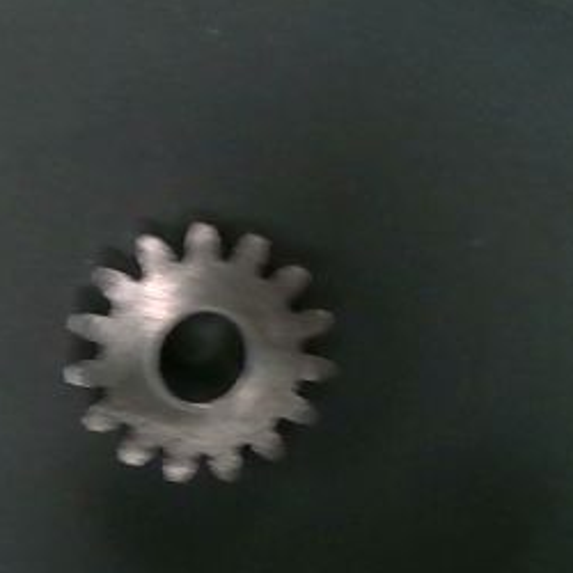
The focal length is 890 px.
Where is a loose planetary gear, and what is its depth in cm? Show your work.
Pixel: (202, 356)
Opposite edges: (116, 268), (281, 434)
Size in the image = √((281 - 116)² + (434 - 268)²) = 234 px
Real size ≈ 4.4 cm
Depth = focal length × real size / size in the image = 890 × 4.4 / 234 = 16.7 cm
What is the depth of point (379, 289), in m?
0.165
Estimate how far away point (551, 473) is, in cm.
17.8
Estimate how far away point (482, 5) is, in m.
0.155
